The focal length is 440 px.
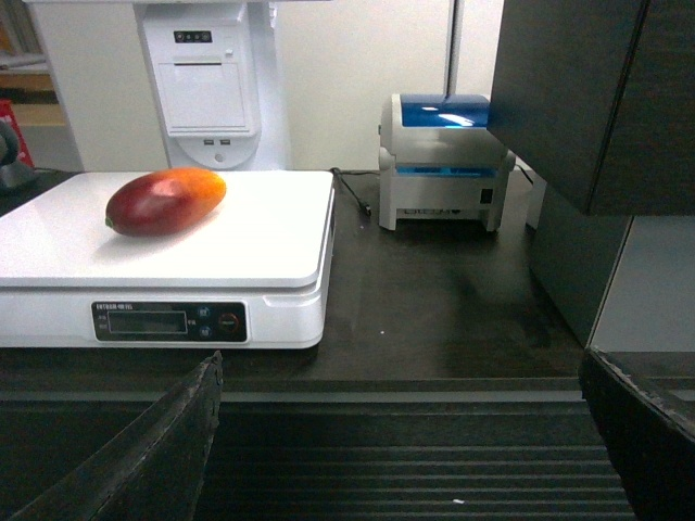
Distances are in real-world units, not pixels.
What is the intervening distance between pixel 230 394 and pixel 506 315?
29.0cm

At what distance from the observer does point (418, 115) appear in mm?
588

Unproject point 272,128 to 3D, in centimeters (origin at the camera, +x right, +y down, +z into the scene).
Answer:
(-12.5, -21.0, 65.4)

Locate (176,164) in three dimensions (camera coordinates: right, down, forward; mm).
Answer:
(-281, -164, 684)

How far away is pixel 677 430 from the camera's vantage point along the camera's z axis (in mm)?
72

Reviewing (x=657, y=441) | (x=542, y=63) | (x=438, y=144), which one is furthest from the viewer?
(x=438, y=144)

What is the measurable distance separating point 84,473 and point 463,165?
58.0 centimetres

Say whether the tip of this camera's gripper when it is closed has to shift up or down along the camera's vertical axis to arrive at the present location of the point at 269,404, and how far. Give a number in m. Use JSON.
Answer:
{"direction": "down", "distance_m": 0.097}

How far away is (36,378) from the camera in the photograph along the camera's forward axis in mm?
379

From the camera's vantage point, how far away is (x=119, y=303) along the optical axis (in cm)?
36.5

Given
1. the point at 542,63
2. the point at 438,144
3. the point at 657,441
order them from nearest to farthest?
the point at 657,441, the point at 542,63, the point at 438,144

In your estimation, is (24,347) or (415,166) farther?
(415,166)

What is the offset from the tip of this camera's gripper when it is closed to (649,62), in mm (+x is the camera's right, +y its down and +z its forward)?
(153, -137, 139)

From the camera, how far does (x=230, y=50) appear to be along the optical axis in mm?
565

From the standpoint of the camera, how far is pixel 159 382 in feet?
1.216

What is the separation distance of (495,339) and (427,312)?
77 mm

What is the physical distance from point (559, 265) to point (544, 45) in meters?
0.223

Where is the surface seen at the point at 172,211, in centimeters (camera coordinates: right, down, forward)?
(-16.8, -5.3, 40.1)

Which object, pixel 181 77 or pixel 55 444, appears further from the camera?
pixel 181 77

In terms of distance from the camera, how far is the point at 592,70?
0.274 metres

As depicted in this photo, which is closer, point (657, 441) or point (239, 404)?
point (657, 441)

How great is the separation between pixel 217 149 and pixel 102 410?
41.0 cm

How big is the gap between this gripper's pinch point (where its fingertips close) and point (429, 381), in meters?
0.303

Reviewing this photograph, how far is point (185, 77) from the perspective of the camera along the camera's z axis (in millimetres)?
580

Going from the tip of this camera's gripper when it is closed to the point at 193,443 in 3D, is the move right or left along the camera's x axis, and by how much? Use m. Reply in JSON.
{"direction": "left", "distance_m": 0.041}

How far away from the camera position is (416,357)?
41.2 centimetres

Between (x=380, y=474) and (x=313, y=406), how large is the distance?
10.7 centimetres
